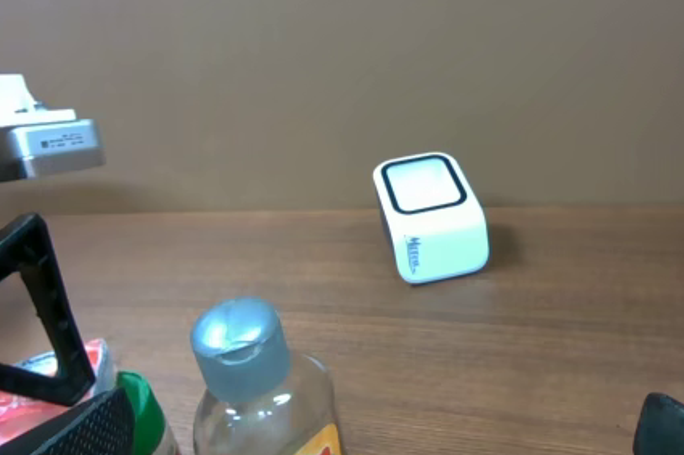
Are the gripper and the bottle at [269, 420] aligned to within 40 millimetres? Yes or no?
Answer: No
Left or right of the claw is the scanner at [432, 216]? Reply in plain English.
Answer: Right!
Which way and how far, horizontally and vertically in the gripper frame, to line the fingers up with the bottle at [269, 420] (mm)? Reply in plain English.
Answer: In the gripper frame, pointing the fingers straight at the bottle at [269, 420] calls for a shift of 41 millimetres to the left and 68 millimetres down.
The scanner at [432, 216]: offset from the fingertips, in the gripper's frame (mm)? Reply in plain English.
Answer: Go 42 millimetres to the right, 122 millimetres down and 376 millimetres forward.
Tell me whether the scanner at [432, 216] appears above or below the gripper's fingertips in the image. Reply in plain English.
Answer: The scanner at [432, 216] appears above the gripper's fingertips in the image.
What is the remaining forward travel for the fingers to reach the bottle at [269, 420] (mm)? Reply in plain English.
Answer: Approximately 67 millimetres.
